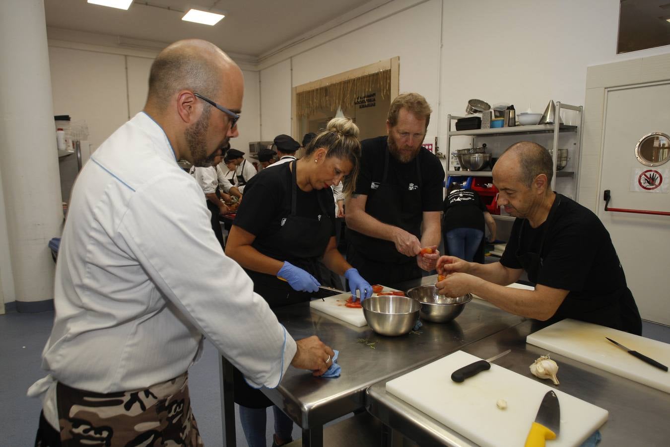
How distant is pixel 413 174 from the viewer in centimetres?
248

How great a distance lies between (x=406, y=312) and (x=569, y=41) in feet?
12.6

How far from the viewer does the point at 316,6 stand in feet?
21.2

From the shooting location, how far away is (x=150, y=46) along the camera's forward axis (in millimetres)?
8383

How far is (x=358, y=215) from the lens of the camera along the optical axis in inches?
94.7

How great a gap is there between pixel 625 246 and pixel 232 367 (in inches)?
155

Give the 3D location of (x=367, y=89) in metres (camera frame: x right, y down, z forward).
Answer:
(0.52, -2.17, 6.73)

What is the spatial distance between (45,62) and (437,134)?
452 centimetres

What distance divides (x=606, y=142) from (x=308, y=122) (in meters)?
5.88

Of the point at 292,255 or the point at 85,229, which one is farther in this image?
the point at 292,255

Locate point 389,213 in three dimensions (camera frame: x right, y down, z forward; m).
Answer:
(0.33, -0.06, 2.46)

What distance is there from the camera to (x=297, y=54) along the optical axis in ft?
27.0

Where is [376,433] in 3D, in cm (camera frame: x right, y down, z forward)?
(18, 92, 182)

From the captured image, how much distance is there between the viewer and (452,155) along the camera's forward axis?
17.0 feet

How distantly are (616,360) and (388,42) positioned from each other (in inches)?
226

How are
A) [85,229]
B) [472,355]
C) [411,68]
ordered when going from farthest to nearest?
[411,68] > [472,355] > [85,229]

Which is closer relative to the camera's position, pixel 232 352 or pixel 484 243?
pixel 232 352

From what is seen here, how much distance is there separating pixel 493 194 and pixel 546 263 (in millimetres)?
3077

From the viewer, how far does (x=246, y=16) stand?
22.5 feet

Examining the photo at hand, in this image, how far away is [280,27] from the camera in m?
7.45

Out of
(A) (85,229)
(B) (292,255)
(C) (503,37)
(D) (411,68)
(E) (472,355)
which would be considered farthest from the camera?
(D) (411,68)

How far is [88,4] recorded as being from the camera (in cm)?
634

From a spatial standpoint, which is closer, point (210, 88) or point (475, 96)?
point (210, 88)
